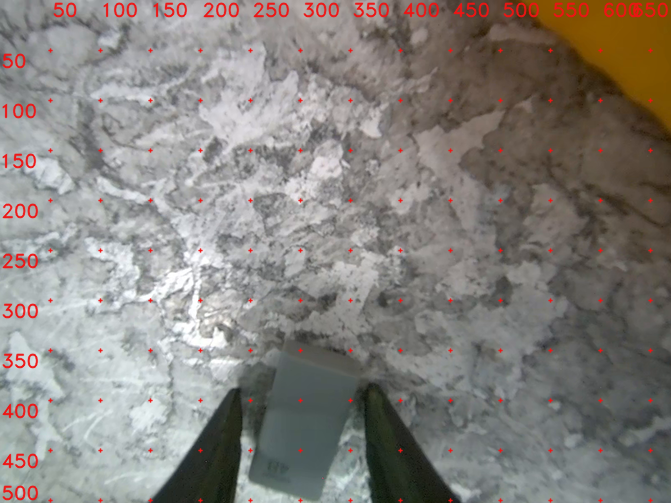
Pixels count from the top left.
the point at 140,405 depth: 3.7 inches.
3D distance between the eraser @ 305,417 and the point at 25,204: 4.3 inches.
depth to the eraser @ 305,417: 3.4 inches.
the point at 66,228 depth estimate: 3.3 inches.
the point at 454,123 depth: 3.5 inches.
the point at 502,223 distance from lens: 3.8 inches.
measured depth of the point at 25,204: 3.2 inches.
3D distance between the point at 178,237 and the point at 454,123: 3.6 inches.
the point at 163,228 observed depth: 3.4 inches.
